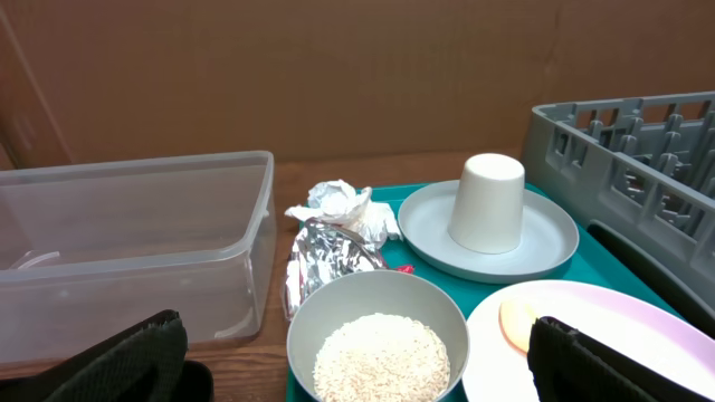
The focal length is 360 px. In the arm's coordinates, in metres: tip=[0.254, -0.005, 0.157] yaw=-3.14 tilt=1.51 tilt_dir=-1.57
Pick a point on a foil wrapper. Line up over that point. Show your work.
Foil wrapper: pixel (331, 252)
Where the gripper would land: below the picture
Gap right in the picture: about -0.029 m
Gap up in the picture: about 0.194 m
Picture right, in the arm's axes = (cos(yaw), sin(yaw)) = (cos(-3.14), sin(-3.14)) = (-1.000, -0.002)
Picture up, in the arm's axes = (-sin(yaw), cos(yaw)) = (0.002, -1.000)
Move = gap right * picture right + gap up * picture up = -0.029 * (-1.000, -0.002) + 0.194 * (0.002, -1.000) = (0.029, -0.194) m
Target = tip + move = (0.254, -0.005) + (0.029, -0.194) = (0.283, -0.199) m
Length of the move = sqrt(0.029^2 + (-0.194)^2) = 0.196 m
Lined up to begin with (within 0.02 m)? 0.196 >= 0.02, so no
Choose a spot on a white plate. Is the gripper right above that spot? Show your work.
White plate: pixel (617, 318)
Where the gripper would land: below the picture
Gap right in the picture: about 0.198 m
Gap up in the picture: about 0.136 m
Picture right, in the arm's axes = (cos(yaw), sin(yaw)) = (cos(-3.14), sin(-3.14)) = (-1.000, -0.002)
Picture up, in the arm's axes = (-sin(yaw), cos(yaw)) = (0.002, -1.000)
Move = gap right * picture right + gap up * picture up = 0.198 * (-1.000, -0.002) + 0.136 * (0.002, -1.000) = (-0.198, -0.136) m
Target = tip + move = (0.254, -0.005) + (-0.198, -0.136) = (0.056, -0.141) m
Length of the move = sqrt((-0.198)^2 + (-0.136)^2) = 0.240 m
Lined up (within 0.02 m)? 0.240 >= 0.02, so no
